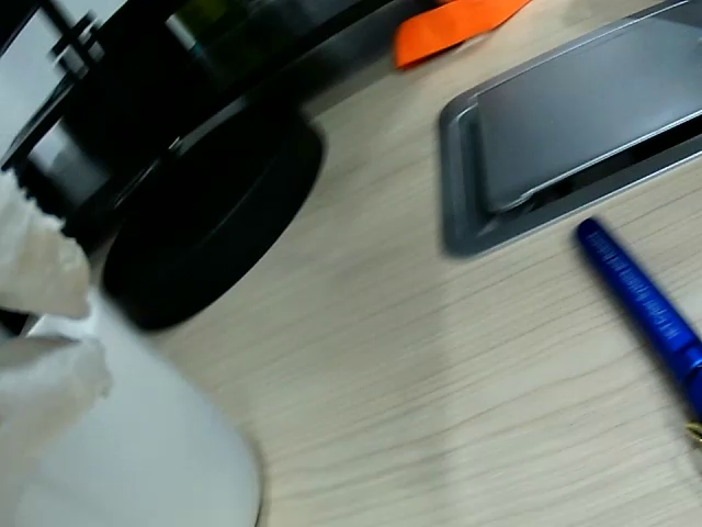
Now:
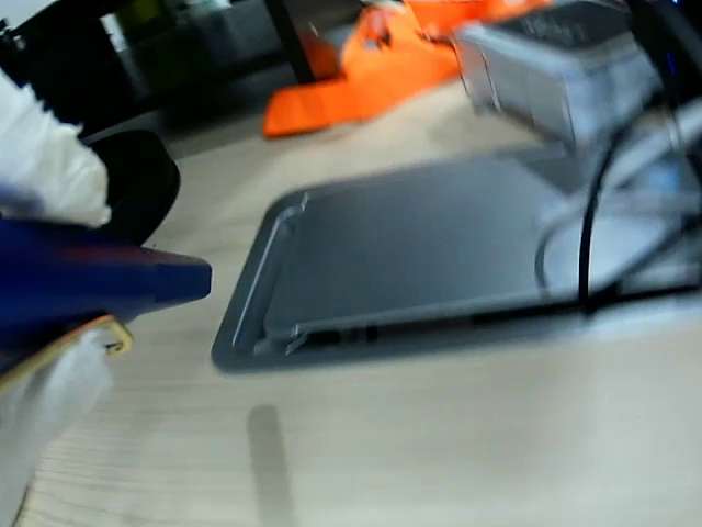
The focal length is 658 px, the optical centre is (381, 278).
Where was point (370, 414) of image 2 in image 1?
[638, 238]
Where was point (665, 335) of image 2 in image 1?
out of view
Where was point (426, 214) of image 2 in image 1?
[600, 73]
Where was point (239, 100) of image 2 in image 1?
[352, 55]
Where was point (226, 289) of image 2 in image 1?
[424, 196]
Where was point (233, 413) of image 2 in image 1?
[493, 289]
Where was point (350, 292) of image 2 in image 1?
[564, 150]
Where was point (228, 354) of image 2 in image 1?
[463, 241]
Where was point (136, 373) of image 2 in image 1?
[359, 300]
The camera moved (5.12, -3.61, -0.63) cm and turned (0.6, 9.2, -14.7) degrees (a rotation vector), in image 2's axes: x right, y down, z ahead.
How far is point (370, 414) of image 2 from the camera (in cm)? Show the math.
Same point in image 1: (638, 238)
Lens distortion: too large to triangulate
Depth by eye ≈ 20.0 cm
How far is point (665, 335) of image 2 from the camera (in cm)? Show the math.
Same point in image 1: out of view, so can't triangulate
Depth by eye ≈ 18.5 cm
